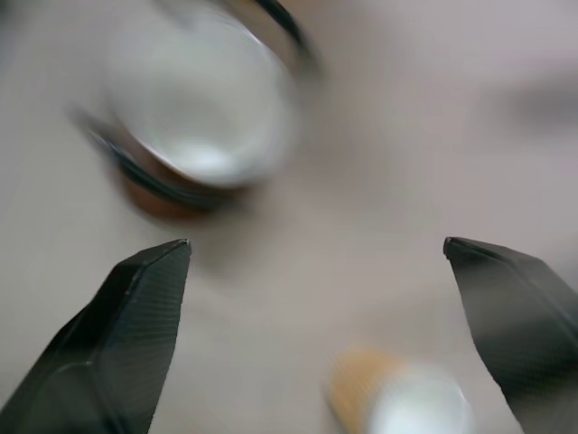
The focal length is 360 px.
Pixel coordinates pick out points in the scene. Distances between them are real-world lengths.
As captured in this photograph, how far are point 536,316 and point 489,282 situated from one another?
0.048 ft

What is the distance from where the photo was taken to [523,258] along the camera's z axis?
77 millimetres

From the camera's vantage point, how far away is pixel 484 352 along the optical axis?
0.268 feet

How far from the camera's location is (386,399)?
209 mm

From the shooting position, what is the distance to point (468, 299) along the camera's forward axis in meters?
0.09

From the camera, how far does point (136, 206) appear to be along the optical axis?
0.23m

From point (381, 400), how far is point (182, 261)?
0.559ft

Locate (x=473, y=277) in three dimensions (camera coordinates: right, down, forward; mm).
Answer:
(47, 15, 87)

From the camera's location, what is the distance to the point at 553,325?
62 mm

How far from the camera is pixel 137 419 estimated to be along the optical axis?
0.07 metres

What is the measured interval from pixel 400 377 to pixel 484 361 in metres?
0.15

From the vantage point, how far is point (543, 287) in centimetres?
6.7

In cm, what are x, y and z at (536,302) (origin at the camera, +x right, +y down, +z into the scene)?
(4.7, 1.6, 6.6)

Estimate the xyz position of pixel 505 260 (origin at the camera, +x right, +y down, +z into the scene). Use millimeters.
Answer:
(48, 10, 77)

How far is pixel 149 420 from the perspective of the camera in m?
0.07

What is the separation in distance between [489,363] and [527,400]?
0.01 m
